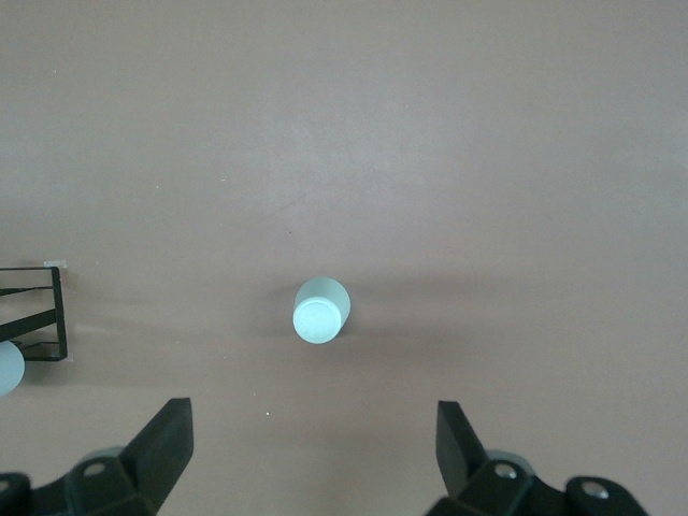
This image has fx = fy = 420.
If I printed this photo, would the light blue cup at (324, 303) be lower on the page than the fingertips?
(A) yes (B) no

B

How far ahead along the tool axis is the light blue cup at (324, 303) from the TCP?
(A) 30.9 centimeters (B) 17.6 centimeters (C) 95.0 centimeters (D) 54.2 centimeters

A

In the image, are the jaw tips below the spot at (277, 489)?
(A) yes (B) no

B

